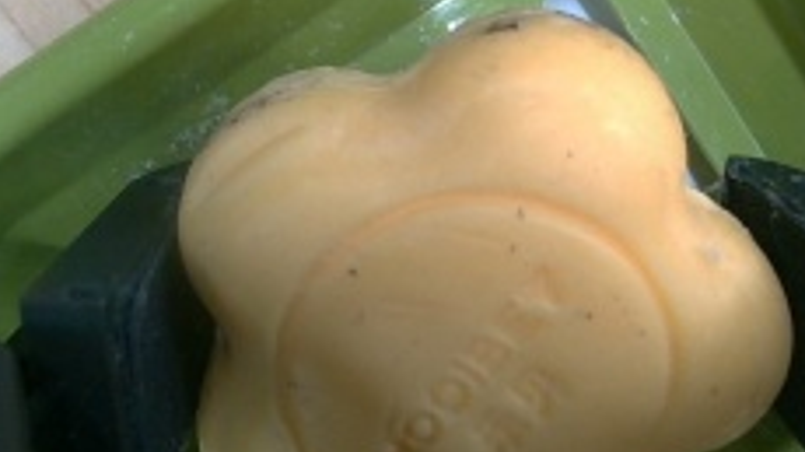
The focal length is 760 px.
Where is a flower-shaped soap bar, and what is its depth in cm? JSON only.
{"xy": [498, 310], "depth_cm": 6.0}
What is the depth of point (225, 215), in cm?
6.4
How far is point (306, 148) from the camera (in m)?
0.062
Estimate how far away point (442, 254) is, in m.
0.059
